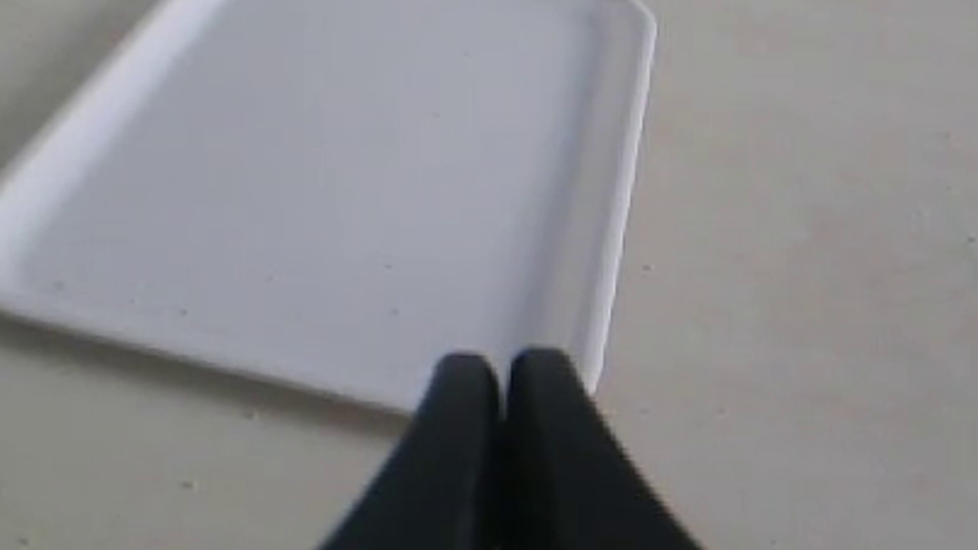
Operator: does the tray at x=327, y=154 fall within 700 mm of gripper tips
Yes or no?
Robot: Yes
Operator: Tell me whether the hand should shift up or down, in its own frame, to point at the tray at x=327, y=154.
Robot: Down
